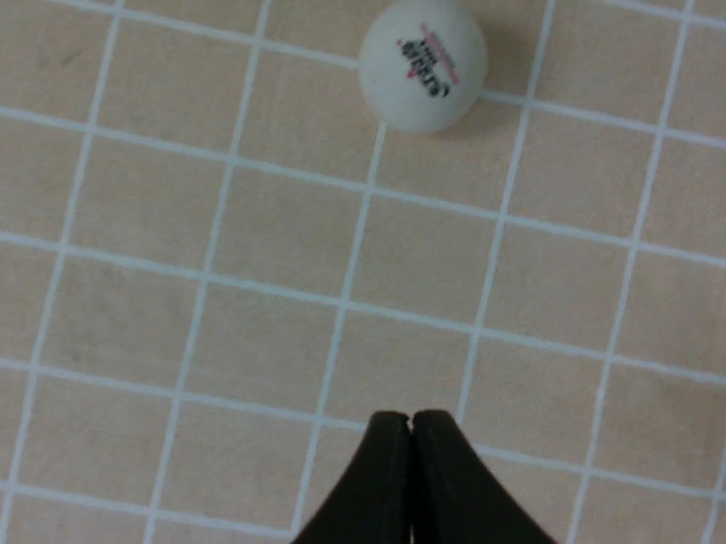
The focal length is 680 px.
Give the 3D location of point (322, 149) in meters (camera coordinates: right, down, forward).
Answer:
(-0.014, -0.042, 0.237)

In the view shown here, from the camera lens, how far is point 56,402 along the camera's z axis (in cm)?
23.4

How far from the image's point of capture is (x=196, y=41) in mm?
236

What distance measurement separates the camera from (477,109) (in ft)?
0.78

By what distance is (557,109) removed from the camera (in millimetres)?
238

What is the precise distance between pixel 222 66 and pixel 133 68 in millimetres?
30

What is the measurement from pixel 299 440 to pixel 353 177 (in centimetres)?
9.3

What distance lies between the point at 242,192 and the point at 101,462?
0.10m

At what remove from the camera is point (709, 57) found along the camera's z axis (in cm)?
23.9

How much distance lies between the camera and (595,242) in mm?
238

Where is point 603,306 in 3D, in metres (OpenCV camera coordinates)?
(0.084, 0.012, 0.238)

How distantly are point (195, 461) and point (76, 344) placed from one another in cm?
5.6

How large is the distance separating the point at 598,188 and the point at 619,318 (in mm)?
46

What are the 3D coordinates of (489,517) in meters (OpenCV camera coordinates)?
(0.015, 0.029, 0.080)

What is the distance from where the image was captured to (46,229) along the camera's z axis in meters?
0.23

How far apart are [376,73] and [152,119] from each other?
8.2cm

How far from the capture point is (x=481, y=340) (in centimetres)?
23.7

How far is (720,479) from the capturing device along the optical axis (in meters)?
0.24
